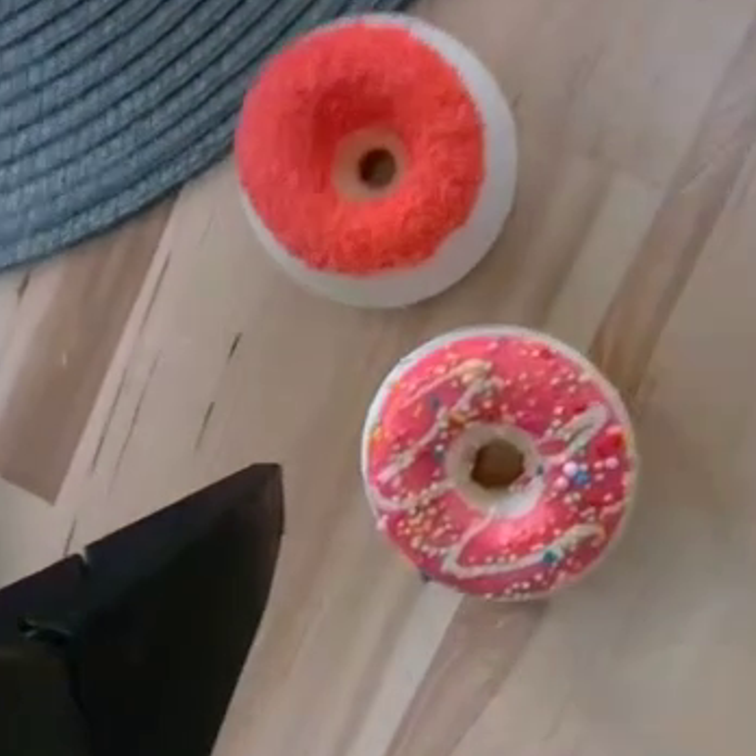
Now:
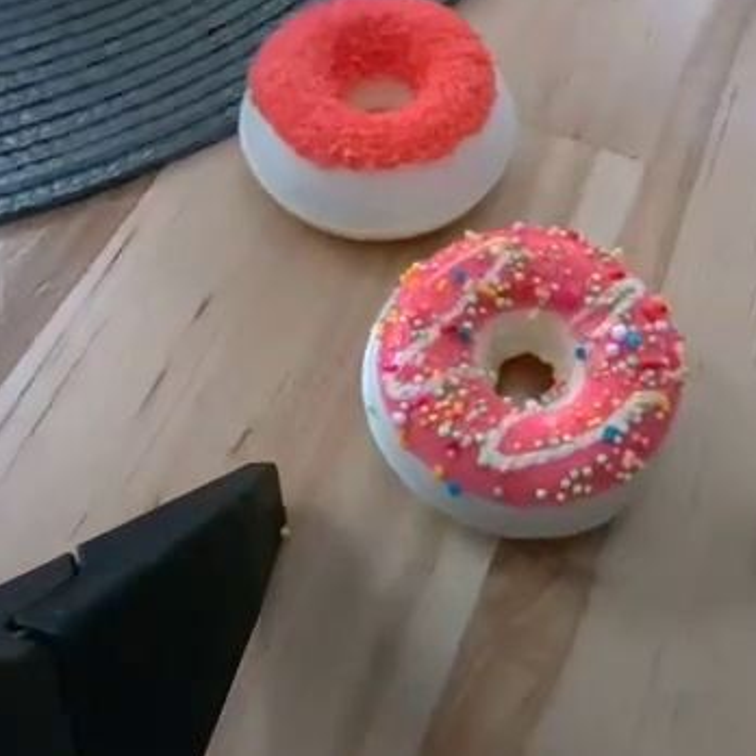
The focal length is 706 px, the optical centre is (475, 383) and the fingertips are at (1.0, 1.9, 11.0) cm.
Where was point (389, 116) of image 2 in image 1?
[370, 220]
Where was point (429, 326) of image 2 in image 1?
[406, 450]
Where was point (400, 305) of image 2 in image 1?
[383, 423]
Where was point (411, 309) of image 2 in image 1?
[391, 432]
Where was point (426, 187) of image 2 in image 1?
[414, 280]
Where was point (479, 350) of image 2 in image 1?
[450, 465]
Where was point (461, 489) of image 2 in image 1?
[431, 580]
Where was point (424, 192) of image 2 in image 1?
[412, 283]
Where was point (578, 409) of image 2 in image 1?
[525, 532]
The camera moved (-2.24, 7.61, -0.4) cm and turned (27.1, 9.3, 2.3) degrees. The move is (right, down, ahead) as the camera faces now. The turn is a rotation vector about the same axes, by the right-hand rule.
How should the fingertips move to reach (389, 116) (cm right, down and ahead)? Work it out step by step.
Match in image 1: (370, 220)
Lens distortion: small
With the camera's turn undone = (370, 220) rotated by (-27.1, -9.3, -2.3) degrees = (246, 568)
Parallax in y = 568 − 116 = 452 px
Pixels from centre = 568 − 383 = 185 px
Depth = (focal length × move down − pixels from centre × move ahead) ÷ parallax = (706 × 7.61 − 185 × (-0.4)) ÷ 452 = (5372.66 − (-74)) ÷ 452 = 5446.66 ÷ 452 = 12.1 cm
Right of the camera = (x − centre x) × depth ÷ focal length = (389 − 475) × 12.1 ÷ 706 = -1.5 cm
Down from the camera = (y − centre y) × depth ÷ focal length = (116 − 383) × 12.1 ÷ 706 = -4.6 cm
From the fingertips = (right, down, depth) − fingertips = (-1.5, -4.6, 12.1) − (1.0, 1.9, 11.0) = (-2.5, -6.5, 1.1) cm
Would the fingertips close on that exact spot? no
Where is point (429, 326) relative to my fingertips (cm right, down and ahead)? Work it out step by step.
Match in image 1: (406, 450)
Lens distortion: small
With the camera's turn undone = (406, 450) rotated by (-27.1, -9.3, -2.3) degrees = (272, 850)
Parallax in y = 850 − 326 = 524 px
Pixels from centre = 850 − 383 = 467 px
Depth = (focal length × move down − pixels from centre × move ahead) ÷ parallax = (706 × 7.61 − 467 × (-0.4)) ÷ 524 = (5372.66 − (-186.8)) ÷ 524 = 5559.46 ÷ 524 = 10.6 cm
Right of the camera = (x − centre x) × depth ÷ focal length = (429 − 475) × 10.6 ÷ 706 = -0.7 cm
Down from the camera = (y − centre y) × depth ÷ focal length = (326 − 383) × 10.6 ÷ 706 = -0.9 cm
From the fingertips = (right, down, depth) − fingertips = (-0.7, -0.9, 10.6) − (1.0, 1.9, 11.0) = (-1.7, -2.8, -0.4) cm
Would the fingertips close on that exact spot? no
